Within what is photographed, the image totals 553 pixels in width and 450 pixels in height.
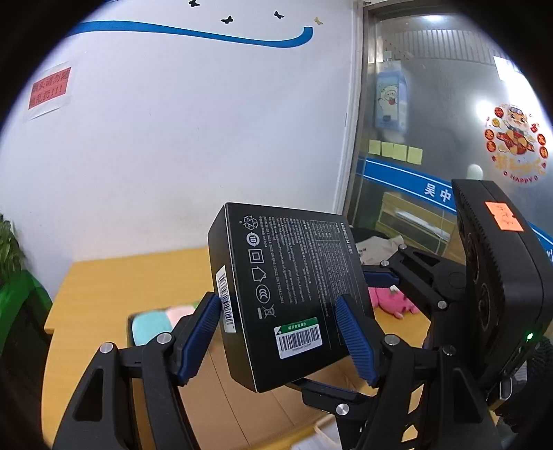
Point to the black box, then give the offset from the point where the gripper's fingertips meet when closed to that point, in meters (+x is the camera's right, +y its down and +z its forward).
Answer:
[294,298], offset (0.009, -0.005, -0.022)

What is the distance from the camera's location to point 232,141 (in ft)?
2.40

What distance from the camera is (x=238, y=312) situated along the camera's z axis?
3.68 inches

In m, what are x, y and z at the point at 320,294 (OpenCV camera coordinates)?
(0.024, 0.031, 0.117)

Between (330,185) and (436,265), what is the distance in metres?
0.95

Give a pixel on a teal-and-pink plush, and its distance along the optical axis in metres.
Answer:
[156,324], 0.341 metres

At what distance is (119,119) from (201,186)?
435mm

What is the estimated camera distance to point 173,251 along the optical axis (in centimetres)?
80.3

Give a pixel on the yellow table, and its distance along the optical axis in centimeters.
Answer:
(131,273), 62.3 centimeters

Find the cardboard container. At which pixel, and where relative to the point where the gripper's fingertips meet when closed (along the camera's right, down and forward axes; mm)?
[242,395], offset (-69, 269, 203)

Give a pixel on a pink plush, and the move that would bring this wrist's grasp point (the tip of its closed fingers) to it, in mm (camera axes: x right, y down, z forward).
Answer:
(394, 303), offset (350, 154, 417)

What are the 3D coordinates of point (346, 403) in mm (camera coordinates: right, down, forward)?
(30, 71, 69)

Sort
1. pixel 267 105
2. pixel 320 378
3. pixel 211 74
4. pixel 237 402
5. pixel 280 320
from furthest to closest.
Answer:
1. pixel 267 105
2. pixel 211 74
3. pixel 320 378
4. pixel 237 402
5. pixel 280 320

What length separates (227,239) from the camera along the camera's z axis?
0.10m

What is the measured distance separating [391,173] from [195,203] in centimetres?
87.8

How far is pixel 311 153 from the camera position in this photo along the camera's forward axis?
893mm

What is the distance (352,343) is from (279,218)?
80mm

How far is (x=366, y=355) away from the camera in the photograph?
0.07 metres

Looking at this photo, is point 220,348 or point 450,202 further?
point 450,202

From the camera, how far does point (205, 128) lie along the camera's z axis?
26.22 inches

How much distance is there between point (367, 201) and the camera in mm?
1034

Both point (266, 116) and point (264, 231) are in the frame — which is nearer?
point (264, 231)
